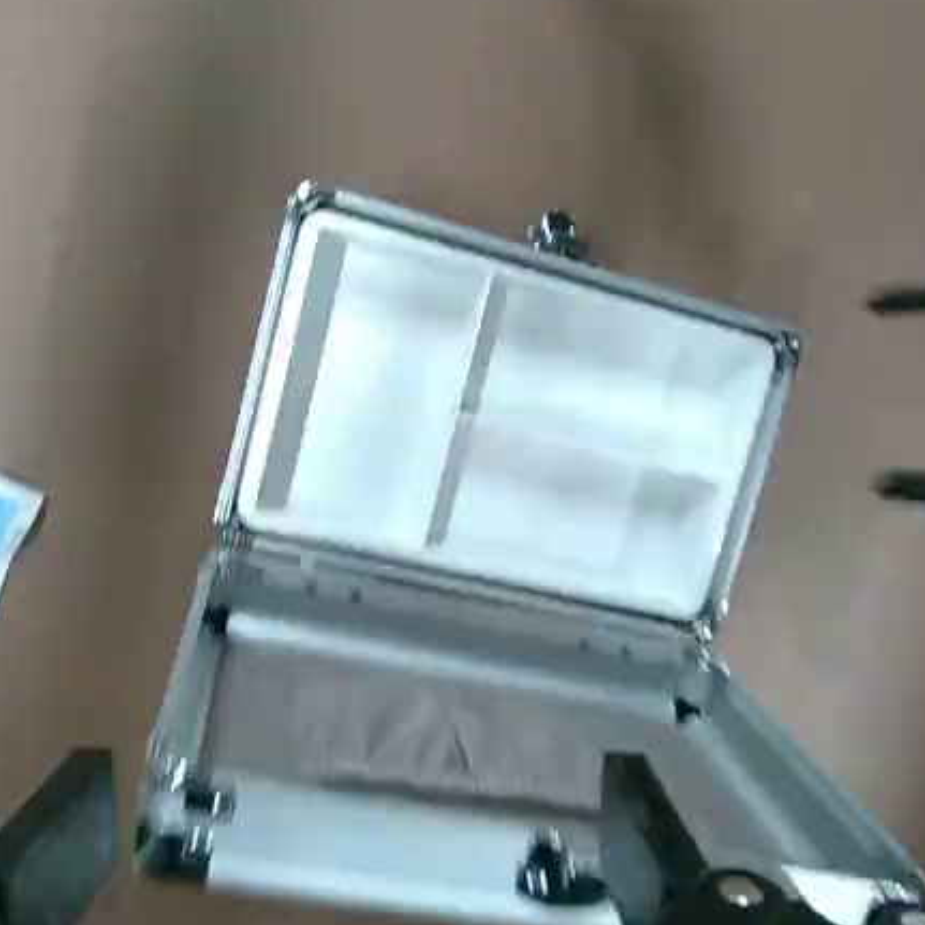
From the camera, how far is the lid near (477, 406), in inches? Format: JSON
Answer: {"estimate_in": 16.1}
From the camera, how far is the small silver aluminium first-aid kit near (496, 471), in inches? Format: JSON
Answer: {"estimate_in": 16.4}
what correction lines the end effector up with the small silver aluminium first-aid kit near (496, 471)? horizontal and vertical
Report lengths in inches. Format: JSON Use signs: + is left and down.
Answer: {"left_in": -1.9, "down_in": -1.1}
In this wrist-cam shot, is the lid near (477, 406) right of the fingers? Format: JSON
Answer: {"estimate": true}
